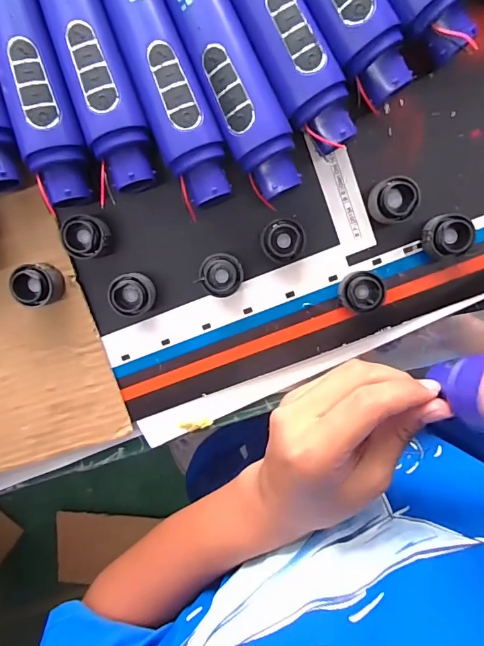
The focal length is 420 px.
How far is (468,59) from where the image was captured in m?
0.271

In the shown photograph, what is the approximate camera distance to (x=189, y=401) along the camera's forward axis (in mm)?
316

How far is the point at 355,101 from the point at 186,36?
0.110 m

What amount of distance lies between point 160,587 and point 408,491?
0.688 ft

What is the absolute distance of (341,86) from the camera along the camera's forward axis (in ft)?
0.816

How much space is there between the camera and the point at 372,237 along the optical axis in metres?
0.294

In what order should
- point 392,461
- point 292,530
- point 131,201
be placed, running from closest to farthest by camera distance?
point 392,461 < point 292,530 < point 131,201

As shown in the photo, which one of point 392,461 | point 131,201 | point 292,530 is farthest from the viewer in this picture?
point 131,201

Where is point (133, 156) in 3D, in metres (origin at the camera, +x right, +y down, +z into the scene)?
(-0.068, -0.104, 0.260)

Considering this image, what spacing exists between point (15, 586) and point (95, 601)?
39.57 inches

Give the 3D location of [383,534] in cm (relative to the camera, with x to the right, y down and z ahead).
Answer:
(9.5, 14.1, 27.8)

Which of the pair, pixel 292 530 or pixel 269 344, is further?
pixel 269 344

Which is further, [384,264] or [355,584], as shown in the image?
[384,264]

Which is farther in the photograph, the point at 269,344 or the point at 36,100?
the point at 269,344

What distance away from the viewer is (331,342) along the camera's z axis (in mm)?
305

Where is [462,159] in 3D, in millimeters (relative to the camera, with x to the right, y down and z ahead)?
(150, -111, 283)

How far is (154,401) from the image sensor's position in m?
0.319

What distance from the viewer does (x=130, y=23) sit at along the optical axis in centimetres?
24.3

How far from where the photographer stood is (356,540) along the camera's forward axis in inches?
11.01

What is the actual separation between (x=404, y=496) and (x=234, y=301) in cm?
18.9

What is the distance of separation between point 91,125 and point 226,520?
287 millimetres

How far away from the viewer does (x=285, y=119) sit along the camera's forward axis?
25.5 cm

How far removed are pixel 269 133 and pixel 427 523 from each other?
0.271 m
